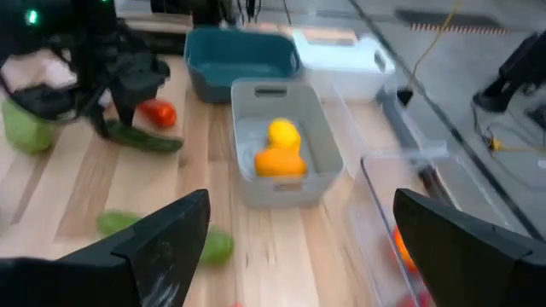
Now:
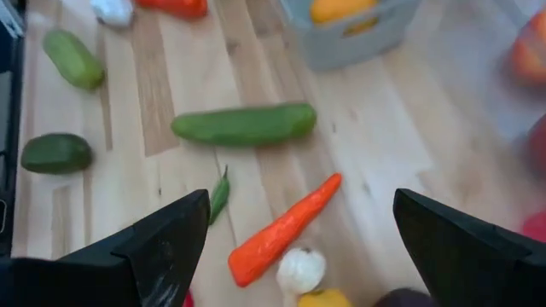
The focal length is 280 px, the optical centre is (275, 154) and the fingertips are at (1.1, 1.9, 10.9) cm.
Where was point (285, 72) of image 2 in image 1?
[221, 199]
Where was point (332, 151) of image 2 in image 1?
[239, 283]
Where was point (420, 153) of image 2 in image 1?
[312, 298]
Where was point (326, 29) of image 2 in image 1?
[262, 183]
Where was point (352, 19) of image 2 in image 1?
[283, 181]
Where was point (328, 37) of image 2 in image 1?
[263, 188]
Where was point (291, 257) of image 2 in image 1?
out of view
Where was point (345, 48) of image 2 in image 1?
[275, 197]
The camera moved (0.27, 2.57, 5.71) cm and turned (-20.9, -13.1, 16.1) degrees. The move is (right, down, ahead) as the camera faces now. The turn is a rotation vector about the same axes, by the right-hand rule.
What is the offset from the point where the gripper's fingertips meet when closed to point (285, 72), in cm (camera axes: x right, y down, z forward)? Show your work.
In image 1: (221, 199)
Lens distortion: small
With the camera's turn undone = (221, 199) rotated by (20.9, 13.1, -16.1) degrees = (285, 101)
Disparity in y = 101 − 72 = 29 px
Pixels from centre = 101 − 154 = -53 px
Depth = (focal length × move down − pixels from centre × move ahead) / disparity = (280 × 2.57 − (-53) × 5.71) / 29 = (719.6 − (-302.63)) / 29 = 1022.23 / 29 = 35.2 cm
Right of the camera = (x − centre x) × depth / focal length = (285 − 275) × 35.2 / 280 = 1.3 cm
Down from the camera = (y − centre y) × depth / focal length = (72 − 154) × 35.2 / 280 = -10.3 cm
From the fingertips = (right, down, depth) − fingertips = (1.3, -10.3, 35.2) − (1.1, 1.9, 10.9) = (0.2, -12.2, 24.3) cm
Between the fingers? no
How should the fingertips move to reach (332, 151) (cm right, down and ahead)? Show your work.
In image 1: (239, 283)
Lens distortion: small, but the point shifts too little to triangulate reliably
Depth by eye ≈ 30.4 cm
Right of the camera = (x − centre x) × depth / focal length = (332 − 275) × 30.4 / 280 = 6.2 cm
Down from the camera = (y − centre y) × depth / focal length = (151 − 154) × 30.4 / 280 = -0.3 cm
From the fingertips = (right, down, depth) − fingertips = (6.2, -0.3, 30.4) − (1.1, 1.9, 10.9) = (5.1, -2.2, 19.5) cm
Between the fingers? no
